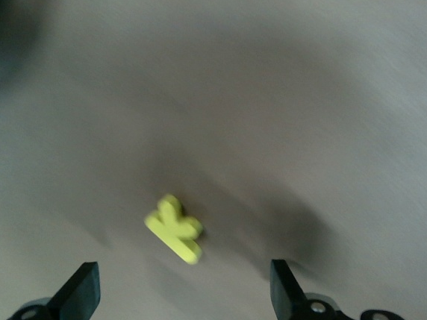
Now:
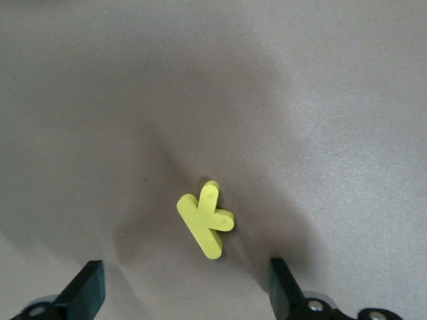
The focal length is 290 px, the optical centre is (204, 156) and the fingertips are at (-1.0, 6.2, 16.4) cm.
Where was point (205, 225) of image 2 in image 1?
[173, 235]
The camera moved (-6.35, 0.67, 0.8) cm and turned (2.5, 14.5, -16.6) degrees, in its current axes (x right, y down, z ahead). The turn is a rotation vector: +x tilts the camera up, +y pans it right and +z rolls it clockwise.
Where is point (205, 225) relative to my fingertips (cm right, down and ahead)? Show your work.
Same point in image 1: (173, 235)
Lens distortion: small
With the camera's turn undone = (173, 235) rotated by (-2.5, -14.5, 16.6) degrees = (69, 231)
Disparity in x = 69 - 205 = -136 px
Pixels from centre = 69 - 204 = -135 px
Depth = (focal length · move right - pixels from centre · move ahead) / disparity = (290 · (-6.35) - (-135) · 0.8) / (-136) = (-1841.5 - (-108)) / (-136) = -1733.5 / (-136) = 12.7 cm
Right of the camera = (x - centre x) · depth / focal length = (205 - 204) · 12.7 / 290 = 0.0 cm
Down from the camera = (y - centre y) · depth / focal length = (225 - 156) · 12.7 / 290 = 3.0 cm
Offset = (right, down, depth) - fingertips = (0.0, 3.0, 12.7) - (-1.0, 6.2, 16.4) = (1.0, -3.2, -3.7) cm
Would closing now pinch that exact spot? no
